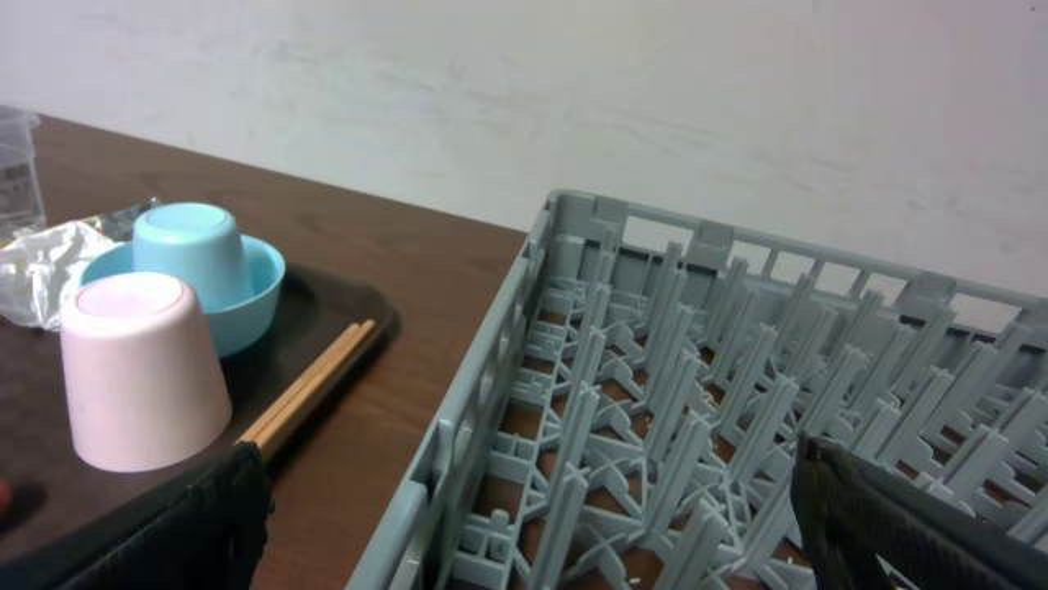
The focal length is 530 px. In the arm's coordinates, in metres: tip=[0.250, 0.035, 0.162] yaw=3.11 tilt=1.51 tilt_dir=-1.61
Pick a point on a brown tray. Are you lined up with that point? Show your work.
Brown tray: at (67, 492)
Spot straight below the gripper: below the picture
Offset right in the picture ≈ -0.198 m
Offset up in the picture ≈ 0.112 m
Picture right, in the arm's axes = (cos(yaw), sin(yaw)) = (cos(3.11), sin(3.11)) = (-1.000, 0.032)
Picture up, in the arm's axes = (-sin(yaw), cos(yaw)) = (-0.032, -1.000)
Move = offset right · picture right + offset up · picture up = -0.198 · (-1.000, 0.032) + 0.112 · (-0.032, -1.000) = (0.194, -0.118) m
New position = tip + move = (0.250, 0.035) + (0.194, -0.118) = (0.444, -0.083) m
Length of the move = √(0.194² + (-0.118)²) = 0.227 m
Lined up (within 0.02 m)? 0.227 ≥ 0.02, so no
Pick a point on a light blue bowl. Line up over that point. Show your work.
Light blue bowl: at (238, 322)
Spot straight below the gripper: below the picture
Offset right in the picture ≈ -0.164 m
Offset up in the picture ≈ 0.221 m
Picture right, in the arm's axes = (cos(yaw), sin(yaw)) = (cos(3.11), sin(3.11)) = (-1.000, 0.032)
Picture up, in the arm's axes = (-sin(yaw), cos(yaw)) = (-0.032, -1.000)
Move = offset right · picture right + offset up · picture up = -0.164 · (-1.000, 0.032) + 0.221 · (-0.032, -1.000) = (0.157, -0.226) m
New position = tip + move = (0.250, 0.035) + (0.157, -0.226) = (0.407, -0.191) m
Length of the move = √(0.157² + (-0.226)²) = 0.275 m
Lined up before the move (within 0.02 m)? 0.275 ≥ 0.02, so no
